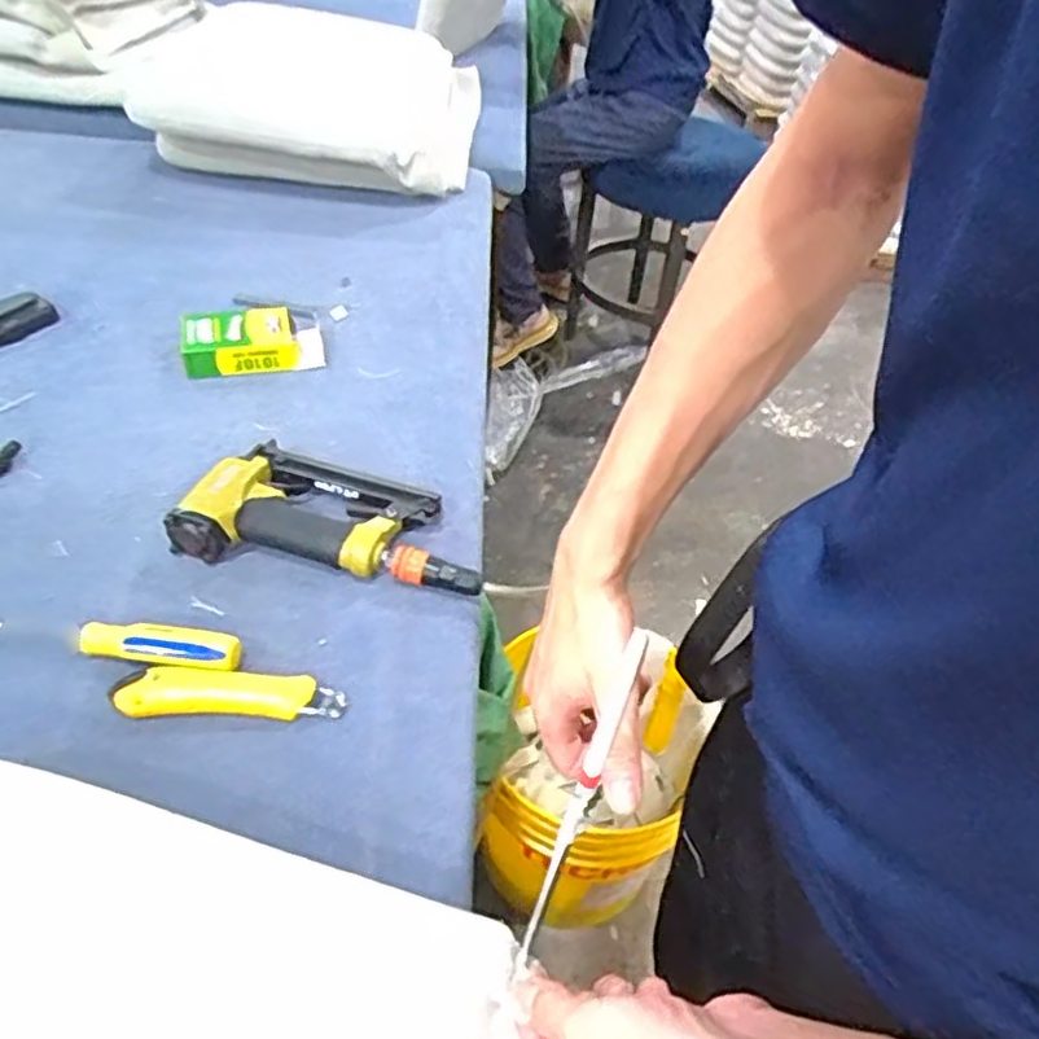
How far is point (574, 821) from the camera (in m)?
0.474
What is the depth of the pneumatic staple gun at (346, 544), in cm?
72.0
